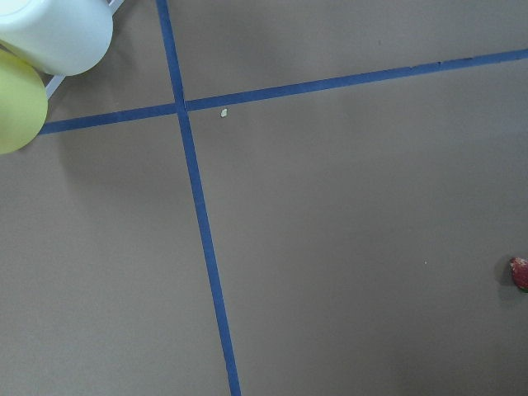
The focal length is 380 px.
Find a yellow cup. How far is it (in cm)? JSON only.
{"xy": [22, 91], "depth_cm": 25.2}
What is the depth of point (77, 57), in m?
0.264
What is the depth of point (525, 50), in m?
0.405
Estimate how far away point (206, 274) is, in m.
0.379
